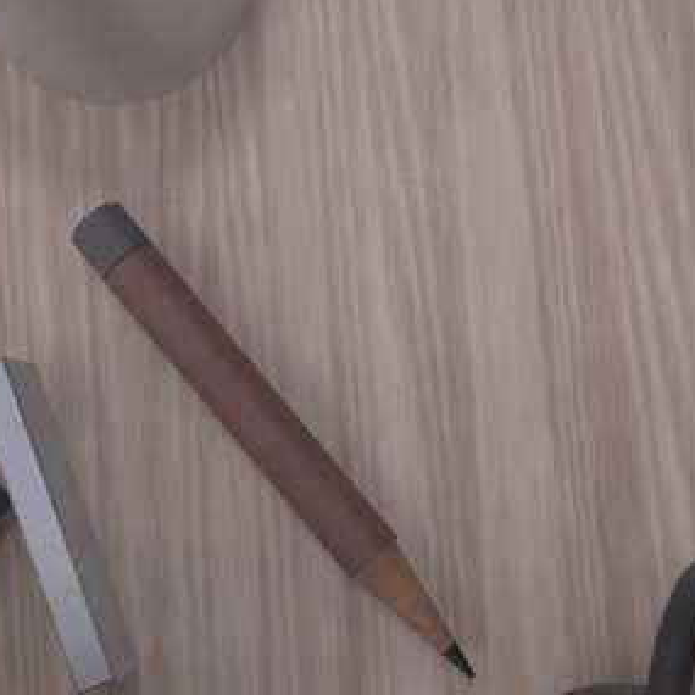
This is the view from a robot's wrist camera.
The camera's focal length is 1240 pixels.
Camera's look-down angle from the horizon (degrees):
85 deg
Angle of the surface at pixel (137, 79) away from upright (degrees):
0 deg
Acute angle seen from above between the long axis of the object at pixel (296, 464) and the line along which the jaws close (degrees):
49 deg
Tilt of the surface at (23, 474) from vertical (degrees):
90 deg
